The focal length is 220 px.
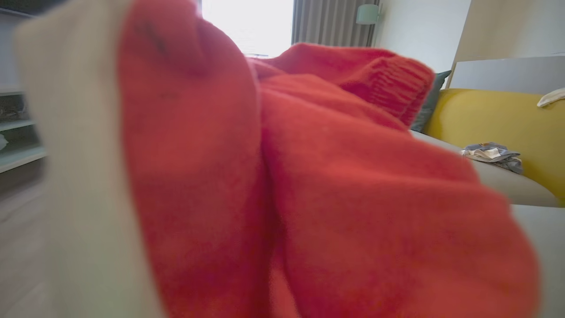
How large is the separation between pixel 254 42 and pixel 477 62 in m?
2.920

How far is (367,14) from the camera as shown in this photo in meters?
3.019

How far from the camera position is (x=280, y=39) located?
3.402m

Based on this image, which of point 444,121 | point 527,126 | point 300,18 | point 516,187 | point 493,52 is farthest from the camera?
point 300,18

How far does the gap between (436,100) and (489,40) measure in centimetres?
84.9

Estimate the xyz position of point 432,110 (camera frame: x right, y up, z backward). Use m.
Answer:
(0.981, 0.322, -1.416)

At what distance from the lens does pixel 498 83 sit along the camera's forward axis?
48.57 inches

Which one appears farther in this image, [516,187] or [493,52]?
[493,52]

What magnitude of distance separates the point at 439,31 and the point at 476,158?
1.616 metres

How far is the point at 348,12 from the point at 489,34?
6.618ft

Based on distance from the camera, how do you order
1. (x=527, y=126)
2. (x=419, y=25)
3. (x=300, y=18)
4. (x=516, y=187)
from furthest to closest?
(x=300, y=18), (x=419, y=25), (x=527, y=126), (x=516, y=187)

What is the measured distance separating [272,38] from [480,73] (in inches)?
111.15

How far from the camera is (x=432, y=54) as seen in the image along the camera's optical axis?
192.7 centimetres

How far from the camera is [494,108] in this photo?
3.330ft

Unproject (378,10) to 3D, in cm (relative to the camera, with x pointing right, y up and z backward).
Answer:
(134.3, 206.7, -298.2)

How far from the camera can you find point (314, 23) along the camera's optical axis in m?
3.201

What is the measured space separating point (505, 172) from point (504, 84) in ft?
2.602

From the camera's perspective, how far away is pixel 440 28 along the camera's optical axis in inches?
72.44

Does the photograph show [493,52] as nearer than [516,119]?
No

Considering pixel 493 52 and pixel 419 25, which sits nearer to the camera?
pixel 493 52

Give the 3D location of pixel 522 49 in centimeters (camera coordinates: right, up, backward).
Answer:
(159.6, 73.7, -136.3)

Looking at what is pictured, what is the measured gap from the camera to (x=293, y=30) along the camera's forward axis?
127.26 inches

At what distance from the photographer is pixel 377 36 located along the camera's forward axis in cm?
300.6
